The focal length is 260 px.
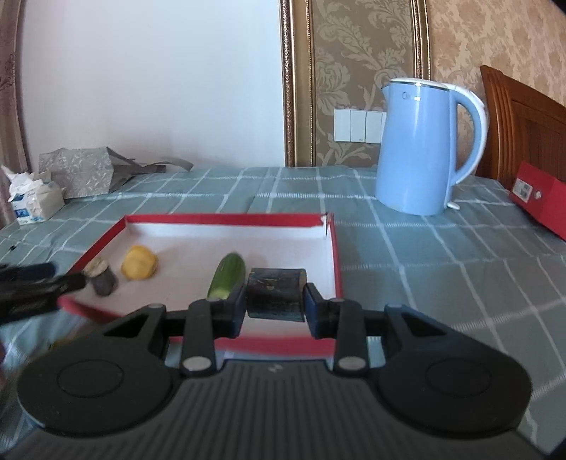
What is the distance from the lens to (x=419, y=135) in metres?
0.37

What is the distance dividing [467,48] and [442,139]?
1.832 ft

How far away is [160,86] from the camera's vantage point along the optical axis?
71.3cm

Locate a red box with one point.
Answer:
[541,198]

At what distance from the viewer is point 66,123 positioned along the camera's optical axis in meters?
0.77

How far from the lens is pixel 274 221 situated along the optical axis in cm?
35.3

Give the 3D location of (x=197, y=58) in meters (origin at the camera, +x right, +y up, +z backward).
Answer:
(-0.236, 0.509, -0.668)

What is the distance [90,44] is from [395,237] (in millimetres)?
1137

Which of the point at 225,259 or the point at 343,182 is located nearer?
the point at 225,259

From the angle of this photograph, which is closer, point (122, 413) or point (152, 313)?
point (122, 413)

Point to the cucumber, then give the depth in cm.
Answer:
[228,276], 25.3 cm

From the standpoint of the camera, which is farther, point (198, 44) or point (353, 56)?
point (198, 44)

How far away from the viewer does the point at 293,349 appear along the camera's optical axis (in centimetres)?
19.3

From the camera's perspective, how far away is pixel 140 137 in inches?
31.39

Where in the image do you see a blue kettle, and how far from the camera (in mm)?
(425, 148), 373 mm

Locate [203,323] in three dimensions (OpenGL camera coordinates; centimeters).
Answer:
(-2.2, -3.1, -7.7)

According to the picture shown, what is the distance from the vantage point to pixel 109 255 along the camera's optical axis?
1.073 feet

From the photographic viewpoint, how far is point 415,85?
13.41 inches

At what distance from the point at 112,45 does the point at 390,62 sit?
0.91m

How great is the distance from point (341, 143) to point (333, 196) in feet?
0.89
